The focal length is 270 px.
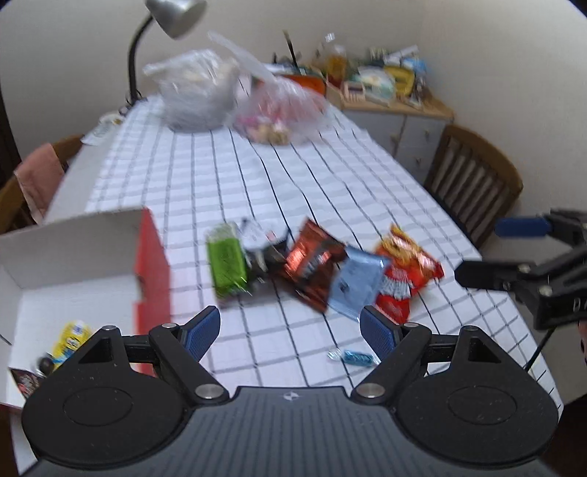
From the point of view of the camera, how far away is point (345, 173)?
531 mm

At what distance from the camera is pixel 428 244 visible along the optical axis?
410 mm

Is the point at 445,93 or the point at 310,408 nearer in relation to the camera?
the point at 310,408

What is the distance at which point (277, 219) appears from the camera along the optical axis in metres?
0.42

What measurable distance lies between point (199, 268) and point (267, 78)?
417mm

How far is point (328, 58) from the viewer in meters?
0.79

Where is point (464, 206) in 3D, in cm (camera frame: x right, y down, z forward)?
(72.3, -15.6, 96.8)

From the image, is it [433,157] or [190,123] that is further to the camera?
[433,157]

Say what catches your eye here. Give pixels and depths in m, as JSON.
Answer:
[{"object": "light blue packet", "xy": [354, 281], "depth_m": 0.315}, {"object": "green packet", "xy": [226, 264], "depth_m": 0.323}, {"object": "dark red bag", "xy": [312, 262], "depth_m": 0.313}, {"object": "yellow snack", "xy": [70, 339], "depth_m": 0.231}, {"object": "small blue wrapped candy", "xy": [354, 357], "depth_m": 0.273}, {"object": "red-orange chip bag", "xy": [404, 277], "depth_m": 0.309}]

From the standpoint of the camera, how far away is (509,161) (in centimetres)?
70.8

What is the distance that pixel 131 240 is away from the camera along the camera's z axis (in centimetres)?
28.5

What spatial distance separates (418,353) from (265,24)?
3.493 ft

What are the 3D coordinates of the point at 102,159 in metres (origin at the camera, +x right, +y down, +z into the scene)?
(-0.442, -0.200, 0.516)

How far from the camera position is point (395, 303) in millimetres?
307

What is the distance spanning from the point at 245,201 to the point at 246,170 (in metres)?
0.10

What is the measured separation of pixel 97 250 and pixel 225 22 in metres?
0.88

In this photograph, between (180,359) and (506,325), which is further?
(506,325)

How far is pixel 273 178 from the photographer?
488 mm
